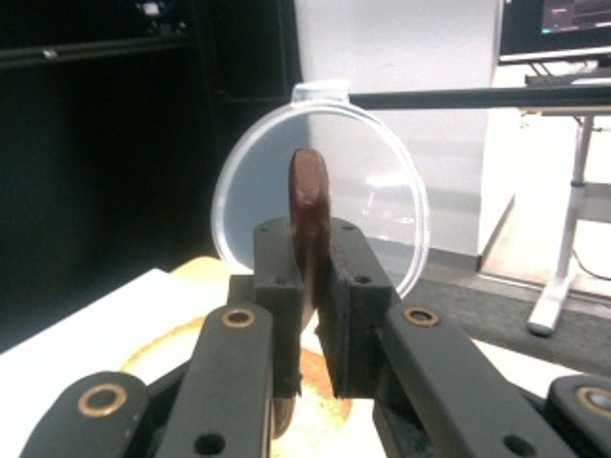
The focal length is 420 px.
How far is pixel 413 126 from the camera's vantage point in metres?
1.785

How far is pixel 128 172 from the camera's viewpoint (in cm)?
131.9

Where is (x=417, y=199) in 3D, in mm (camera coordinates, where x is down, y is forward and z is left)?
(-16, 229, -59)

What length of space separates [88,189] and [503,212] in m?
1.839

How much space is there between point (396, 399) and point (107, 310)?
0.589 metres

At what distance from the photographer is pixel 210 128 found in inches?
58.97

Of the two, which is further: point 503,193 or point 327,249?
point 503,193

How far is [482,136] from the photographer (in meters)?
1.698

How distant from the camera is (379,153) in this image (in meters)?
0.244

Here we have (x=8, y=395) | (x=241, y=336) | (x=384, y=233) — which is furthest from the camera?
(x=8, y=395)

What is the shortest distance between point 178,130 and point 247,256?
127.1cm

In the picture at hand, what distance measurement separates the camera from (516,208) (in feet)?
7.690

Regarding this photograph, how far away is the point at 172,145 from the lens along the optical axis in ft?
4.732

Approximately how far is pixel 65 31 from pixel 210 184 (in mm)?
688

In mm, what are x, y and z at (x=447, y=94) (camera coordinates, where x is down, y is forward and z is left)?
(-339, 1078, -354)

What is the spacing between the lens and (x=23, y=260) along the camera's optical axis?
3.589 feet

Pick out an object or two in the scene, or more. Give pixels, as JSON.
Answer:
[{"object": "clear round lid", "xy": [369, 180]}]

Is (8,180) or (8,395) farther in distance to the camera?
(8,180)
